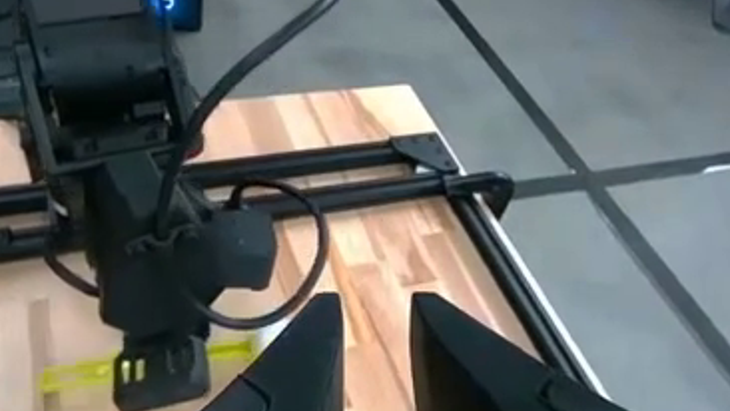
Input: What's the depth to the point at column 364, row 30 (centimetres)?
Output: 253.9 centimetres
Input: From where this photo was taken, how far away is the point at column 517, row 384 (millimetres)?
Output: 73 millimetres
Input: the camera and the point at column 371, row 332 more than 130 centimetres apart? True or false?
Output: false
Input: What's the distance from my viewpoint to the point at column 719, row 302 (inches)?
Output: 74.9 inches
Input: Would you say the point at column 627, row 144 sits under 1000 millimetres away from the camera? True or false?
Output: false
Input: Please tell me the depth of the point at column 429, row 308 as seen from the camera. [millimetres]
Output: 100 millimetres
